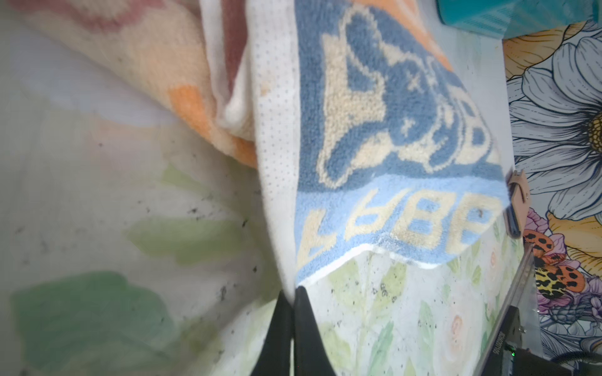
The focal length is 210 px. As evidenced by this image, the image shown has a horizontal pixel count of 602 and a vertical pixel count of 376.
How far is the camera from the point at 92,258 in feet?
0.237

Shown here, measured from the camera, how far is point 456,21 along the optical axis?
0.747 feet

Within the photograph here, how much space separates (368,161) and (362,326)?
0.125m

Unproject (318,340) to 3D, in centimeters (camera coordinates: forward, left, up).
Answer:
(6.6, -0.8, -4.7)

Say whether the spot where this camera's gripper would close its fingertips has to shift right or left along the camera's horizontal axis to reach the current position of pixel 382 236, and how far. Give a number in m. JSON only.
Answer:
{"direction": "right", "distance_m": 0.060}

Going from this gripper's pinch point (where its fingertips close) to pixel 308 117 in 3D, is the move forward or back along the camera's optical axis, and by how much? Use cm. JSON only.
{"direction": "back", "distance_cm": 2.9}

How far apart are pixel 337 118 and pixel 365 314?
0.140 m

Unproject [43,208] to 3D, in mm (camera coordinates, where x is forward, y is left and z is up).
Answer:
(66, 78, -8)

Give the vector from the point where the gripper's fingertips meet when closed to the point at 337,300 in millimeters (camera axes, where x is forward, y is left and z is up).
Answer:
(42, -29, -21)

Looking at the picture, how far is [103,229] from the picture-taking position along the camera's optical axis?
74mm

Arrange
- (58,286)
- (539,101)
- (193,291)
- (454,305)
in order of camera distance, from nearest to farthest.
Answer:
(58,286), (193,291), (454,305), (539,101)

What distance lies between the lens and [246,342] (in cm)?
10.2

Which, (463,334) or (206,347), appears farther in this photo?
(463,334)

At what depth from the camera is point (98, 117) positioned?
0.241 ft

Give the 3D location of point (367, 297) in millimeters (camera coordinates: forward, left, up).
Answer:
(153, -54, -79)

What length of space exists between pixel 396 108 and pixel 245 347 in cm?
11.9

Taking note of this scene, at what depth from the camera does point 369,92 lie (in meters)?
0.072

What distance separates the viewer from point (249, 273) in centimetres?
10.3

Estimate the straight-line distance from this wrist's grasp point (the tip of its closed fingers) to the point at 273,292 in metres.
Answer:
0.019

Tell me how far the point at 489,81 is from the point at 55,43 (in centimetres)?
49.0

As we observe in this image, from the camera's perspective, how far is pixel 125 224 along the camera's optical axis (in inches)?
3.05

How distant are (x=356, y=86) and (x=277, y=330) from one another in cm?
7.9

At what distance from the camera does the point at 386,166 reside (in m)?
0.092

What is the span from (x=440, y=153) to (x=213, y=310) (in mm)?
127

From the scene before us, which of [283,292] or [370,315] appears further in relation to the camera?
[370,315]

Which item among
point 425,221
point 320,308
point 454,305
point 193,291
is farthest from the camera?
point 454,305

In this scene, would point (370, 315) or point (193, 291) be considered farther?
point (370, 315)
